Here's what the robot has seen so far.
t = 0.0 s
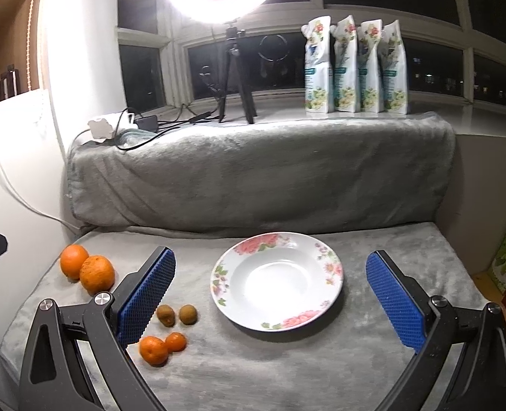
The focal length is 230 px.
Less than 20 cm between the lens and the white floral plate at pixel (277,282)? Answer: No
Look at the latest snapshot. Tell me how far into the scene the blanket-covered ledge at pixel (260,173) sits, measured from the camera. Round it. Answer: About 37 cm
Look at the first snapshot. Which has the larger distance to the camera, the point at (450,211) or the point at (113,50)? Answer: The point at (113,50)
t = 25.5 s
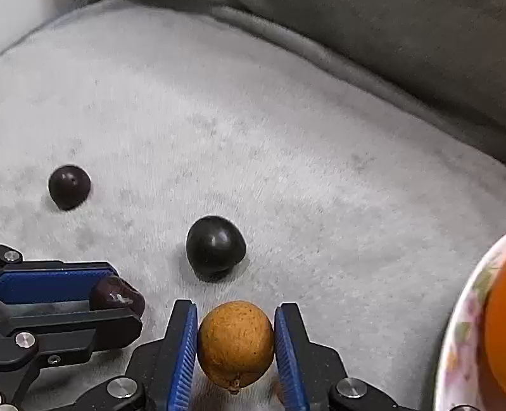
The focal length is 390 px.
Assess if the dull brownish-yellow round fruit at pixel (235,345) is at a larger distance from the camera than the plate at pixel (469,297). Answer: No
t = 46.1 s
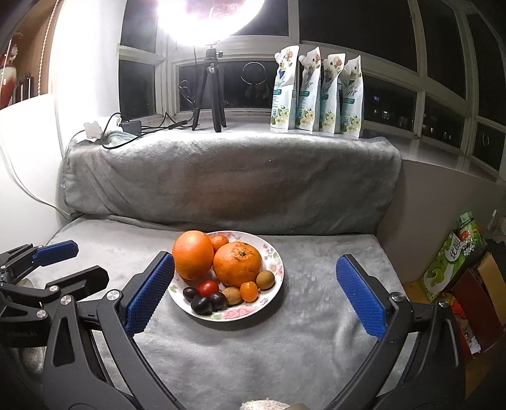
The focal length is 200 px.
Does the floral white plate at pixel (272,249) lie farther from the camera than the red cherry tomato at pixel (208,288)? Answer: Yes
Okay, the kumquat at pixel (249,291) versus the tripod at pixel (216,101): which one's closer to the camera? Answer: The kumquat
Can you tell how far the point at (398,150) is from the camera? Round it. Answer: About 31 cm
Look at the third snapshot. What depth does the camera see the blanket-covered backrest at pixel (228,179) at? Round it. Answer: About 34 cm
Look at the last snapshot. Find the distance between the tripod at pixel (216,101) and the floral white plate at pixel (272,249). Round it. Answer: About 33 cm
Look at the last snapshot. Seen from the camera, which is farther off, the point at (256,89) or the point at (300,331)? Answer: The point at (256,89)
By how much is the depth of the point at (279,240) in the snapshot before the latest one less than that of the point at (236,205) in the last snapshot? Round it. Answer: 18 cm
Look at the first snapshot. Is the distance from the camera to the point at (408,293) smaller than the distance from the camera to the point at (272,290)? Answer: Yes
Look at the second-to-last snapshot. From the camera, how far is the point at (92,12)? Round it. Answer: About 35 cm
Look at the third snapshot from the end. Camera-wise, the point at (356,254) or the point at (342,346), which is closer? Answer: The point at (342,346)
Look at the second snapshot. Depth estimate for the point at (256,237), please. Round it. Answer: About 19 cm
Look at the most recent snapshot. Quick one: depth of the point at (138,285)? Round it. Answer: About 8 cm
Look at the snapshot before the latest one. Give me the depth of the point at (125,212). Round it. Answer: About 21 cm
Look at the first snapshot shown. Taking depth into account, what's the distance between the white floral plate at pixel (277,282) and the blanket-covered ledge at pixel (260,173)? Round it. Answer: About 17 cm
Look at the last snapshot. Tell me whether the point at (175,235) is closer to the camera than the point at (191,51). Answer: Yes
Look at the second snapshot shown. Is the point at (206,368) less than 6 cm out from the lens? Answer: No
